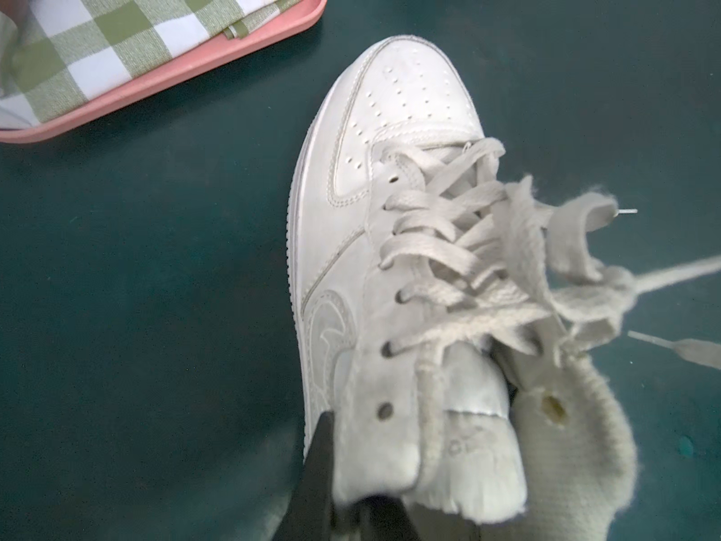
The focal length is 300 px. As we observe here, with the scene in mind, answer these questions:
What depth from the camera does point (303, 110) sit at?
18.2 cm

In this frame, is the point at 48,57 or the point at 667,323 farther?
the point at 667,323

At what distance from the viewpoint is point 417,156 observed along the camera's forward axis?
13.3 cm

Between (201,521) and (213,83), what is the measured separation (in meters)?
0.214

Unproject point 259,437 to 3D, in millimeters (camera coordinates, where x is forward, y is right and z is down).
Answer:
(147, -50, 77)

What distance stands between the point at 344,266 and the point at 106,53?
0.163 metres

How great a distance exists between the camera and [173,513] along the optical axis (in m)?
0.134

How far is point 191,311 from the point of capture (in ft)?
0.491

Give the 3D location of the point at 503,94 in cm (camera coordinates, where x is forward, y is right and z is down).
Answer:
(22.2, 10.3, -12.0)

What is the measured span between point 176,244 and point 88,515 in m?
0.117

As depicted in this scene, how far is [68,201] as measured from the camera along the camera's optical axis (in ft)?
0.473

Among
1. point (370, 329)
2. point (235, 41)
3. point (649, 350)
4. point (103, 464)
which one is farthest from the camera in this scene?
point (649, 350)

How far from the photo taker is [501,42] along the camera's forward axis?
231mm

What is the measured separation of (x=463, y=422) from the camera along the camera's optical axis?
3.15 inches

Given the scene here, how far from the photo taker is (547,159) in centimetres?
22.0

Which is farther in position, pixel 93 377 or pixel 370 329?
pixel 93 377

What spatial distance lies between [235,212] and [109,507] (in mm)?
137
